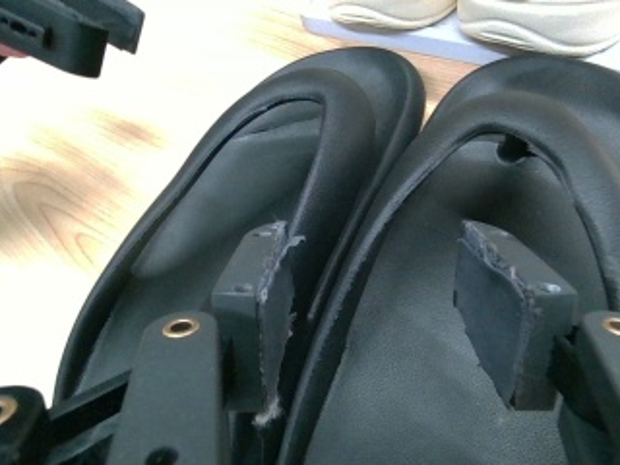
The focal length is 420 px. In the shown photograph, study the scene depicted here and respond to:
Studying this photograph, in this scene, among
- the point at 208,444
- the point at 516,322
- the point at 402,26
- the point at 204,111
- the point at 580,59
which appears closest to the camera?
the point at 208,444

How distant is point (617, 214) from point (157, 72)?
31.6cm

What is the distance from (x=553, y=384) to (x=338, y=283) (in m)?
0.08

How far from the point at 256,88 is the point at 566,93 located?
0.14 metres

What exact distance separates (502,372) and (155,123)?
0.28 meters

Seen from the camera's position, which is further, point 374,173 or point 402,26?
point 402,26

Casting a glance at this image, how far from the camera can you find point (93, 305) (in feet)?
0.59

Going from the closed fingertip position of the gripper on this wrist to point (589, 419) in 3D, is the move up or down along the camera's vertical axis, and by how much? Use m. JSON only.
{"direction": "down", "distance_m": 0.020}

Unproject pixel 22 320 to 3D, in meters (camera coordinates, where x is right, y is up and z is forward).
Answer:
(-0.155, -0.048, 0.238)

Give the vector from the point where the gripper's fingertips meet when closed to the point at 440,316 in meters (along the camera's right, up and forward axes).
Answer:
(0.033, -0.026, 0.046)

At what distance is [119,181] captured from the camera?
0.896 feet

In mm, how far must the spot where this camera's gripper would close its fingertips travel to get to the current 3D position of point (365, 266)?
26

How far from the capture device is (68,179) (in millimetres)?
291

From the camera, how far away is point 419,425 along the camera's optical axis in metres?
0.14

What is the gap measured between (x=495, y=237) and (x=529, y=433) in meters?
0.07

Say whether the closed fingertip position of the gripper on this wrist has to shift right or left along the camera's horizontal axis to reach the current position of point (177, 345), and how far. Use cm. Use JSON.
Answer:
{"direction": "left", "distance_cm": 3.7}

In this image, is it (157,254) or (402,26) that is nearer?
(157,254)

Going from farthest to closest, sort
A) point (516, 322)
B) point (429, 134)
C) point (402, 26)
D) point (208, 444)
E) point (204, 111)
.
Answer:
1. point (204, 111)
2. point (402, 26)
3. point (429, 134)
4. point (516, 322)
5. point (208, 444)

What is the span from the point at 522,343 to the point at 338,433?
0.330 ft

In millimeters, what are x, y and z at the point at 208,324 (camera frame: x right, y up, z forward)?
(-17, -15, 71)

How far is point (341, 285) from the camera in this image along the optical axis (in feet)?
0.46

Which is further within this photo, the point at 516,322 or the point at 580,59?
the point at 580,59

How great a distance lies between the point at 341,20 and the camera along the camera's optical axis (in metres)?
0.26

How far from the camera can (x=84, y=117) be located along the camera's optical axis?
0.32 meters

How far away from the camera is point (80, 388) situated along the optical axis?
175 millimetres

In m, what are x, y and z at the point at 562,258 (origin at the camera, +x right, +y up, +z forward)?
(0.094, -0.010, 0.150)

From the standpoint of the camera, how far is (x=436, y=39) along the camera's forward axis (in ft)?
0.78
